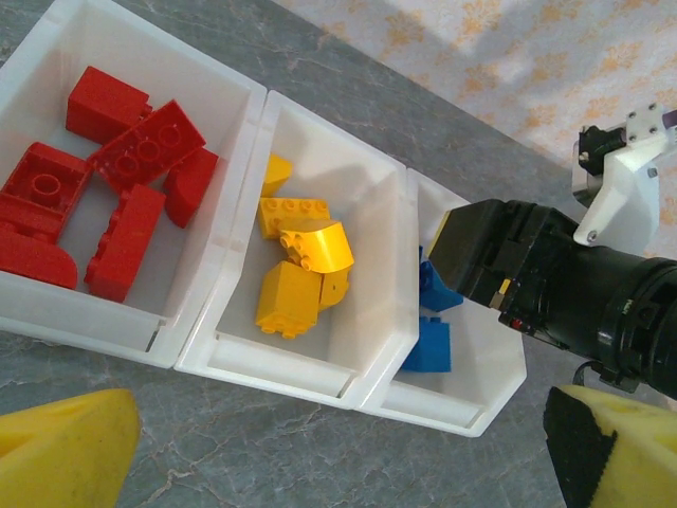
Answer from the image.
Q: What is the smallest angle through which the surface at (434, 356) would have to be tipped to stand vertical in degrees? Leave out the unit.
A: 86
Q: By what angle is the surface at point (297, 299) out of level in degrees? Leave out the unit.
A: 2
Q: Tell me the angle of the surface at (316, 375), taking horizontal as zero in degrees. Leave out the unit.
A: 42
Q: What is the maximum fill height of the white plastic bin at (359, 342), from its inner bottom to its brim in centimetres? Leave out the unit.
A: 7.7
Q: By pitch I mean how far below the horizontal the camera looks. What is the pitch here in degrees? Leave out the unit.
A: 48
